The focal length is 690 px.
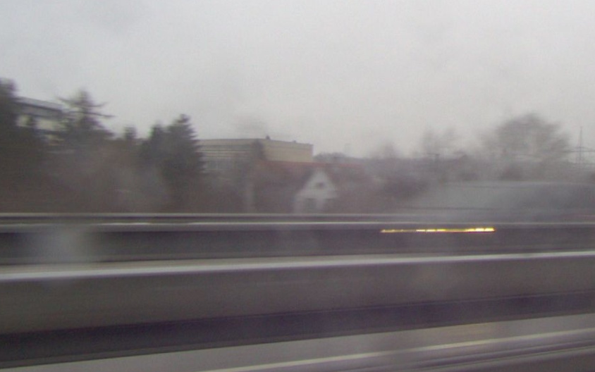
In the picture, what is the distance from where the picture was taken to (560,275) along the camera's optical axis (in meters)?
3.34

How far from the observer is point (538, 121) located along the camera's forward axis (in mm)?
54794

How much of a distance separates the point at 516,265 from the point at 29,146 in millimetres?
38352

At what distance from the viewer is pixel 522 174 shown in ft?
157

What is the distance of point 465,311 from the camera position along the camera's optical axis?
315 cm

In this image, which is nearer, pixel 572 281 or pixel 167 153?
pixel 572 281

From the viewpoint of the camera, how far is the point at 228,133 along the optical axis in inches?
822

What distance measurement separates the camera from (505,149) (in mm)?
47789

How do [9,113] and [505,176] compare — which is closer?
[505,176]

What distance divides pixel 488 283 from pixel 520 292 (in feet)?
0.63

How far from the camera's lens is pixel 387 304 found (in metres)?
2.95

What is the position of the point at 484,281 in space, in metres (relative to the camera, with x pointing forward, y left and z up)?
(3.16, -0.88, -0.43)

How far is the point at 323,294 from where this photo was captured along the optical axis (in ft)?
9.36

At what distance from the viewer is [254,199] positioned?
20.5 m

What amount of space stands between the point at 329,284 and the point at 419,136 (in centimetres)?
5598

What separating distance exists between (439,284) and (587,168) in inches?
2054

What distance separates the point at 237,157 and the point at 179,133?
63.3 m

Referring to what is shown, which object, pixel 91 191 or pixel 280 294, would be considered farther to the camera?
pixel 91 191

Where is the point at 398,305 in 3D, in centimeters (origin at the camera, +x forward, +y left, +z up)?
(294, -44, -49)

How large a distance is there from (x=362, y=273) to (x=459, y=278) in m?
0.50

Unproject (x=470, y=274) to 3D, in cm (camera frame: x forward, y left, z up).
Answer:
(313, -80, -39)

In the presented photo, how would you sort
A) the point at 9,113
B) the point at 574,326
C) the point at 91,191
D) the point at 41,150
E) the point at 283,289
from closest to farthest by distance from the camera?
the point at 283,289
the point at 574,326
the point at 91,191
the point at 41,150
the point at 9,113

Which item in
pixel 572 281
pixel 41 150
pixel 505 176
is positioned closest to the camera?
pixel 572 281
